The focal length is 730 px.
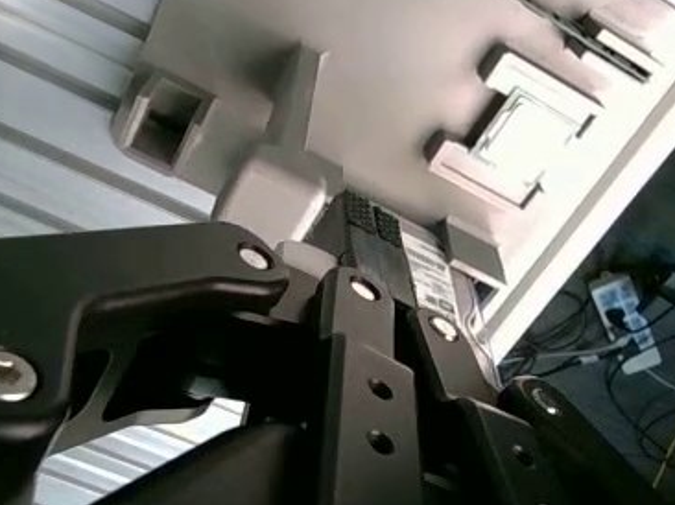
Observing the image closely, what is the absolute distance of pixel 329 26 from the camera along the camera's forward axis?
336 millimetres

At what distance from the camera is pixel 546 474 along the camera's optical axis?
9.3 centimetres

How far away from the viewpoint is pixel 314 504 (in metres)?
0.07

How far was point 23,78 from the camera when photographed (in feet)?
1.16

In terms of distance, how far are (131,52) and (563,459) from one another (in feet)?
0.99

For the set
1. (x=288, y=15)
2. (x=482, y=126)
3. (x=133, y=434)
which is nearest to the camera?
(x=288, y=15)

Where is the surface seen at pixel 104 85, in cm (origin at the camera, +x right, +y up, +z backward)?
(-11.4, 8.1, -35.7)

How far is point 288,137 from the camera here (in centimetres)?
24.7

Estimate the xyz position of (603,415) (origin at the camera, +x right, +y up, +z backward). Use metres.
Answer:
(0.559, -0.344, -1.529)

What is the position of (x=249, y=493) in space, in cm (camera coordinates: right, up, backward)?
(-0.9, -2.6, -7.6)

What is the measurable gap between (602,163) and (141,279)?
0.33 m

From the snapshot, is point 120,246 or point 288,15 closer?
point 120,246

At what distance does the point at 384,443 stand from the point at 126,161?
320 millimetres

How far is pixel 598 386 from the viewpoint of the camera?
149.1cm

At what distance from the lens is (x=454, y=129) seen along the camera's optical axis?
1.181ft

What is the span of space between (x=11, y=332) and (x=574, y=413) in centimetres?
8.8

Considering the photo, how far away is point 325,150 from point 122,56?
0.351ft

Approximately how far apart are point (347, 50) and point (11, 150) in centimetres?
18.0

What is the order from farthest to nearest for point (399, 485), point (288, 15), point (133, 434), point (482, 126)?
point (133, 434)
point (482, 126)
point (288, 15)
point (399, 485)

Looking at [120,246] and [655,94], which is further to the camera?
[655,94]

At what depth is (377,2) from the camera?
0.33 meters

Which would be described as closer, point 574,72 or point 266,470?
point 266,470

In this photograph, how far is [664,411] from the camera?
1.52 m
